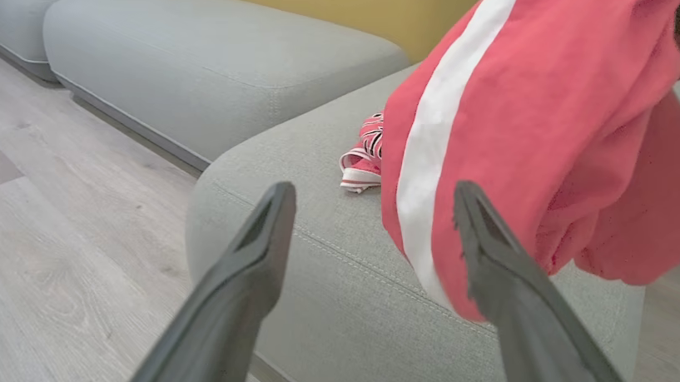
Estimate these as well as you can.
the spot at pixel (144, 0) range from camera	133.1 cm.
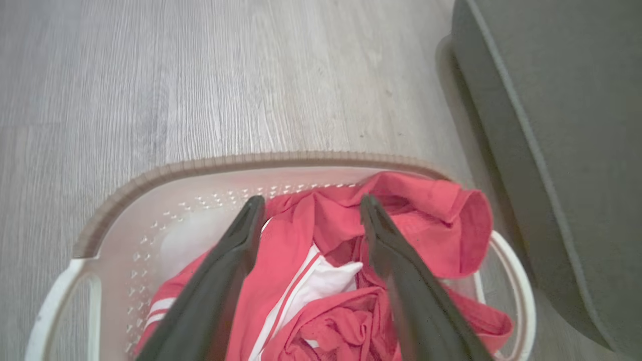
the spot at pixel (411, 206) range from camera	18.9 cm.
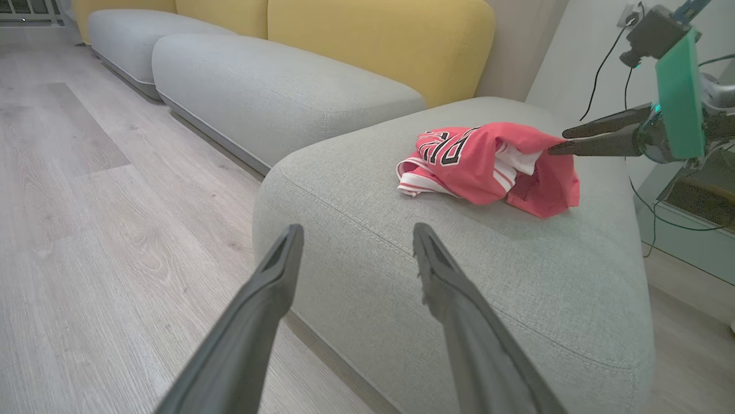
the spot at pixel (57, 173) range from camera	84.8 cm.
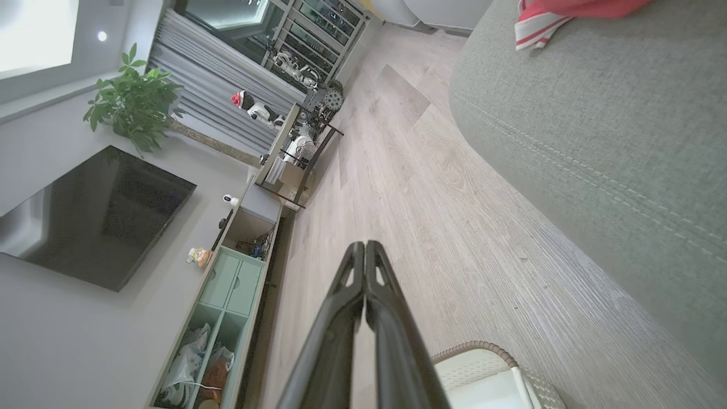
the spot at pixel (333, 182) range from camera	205.1 cm.
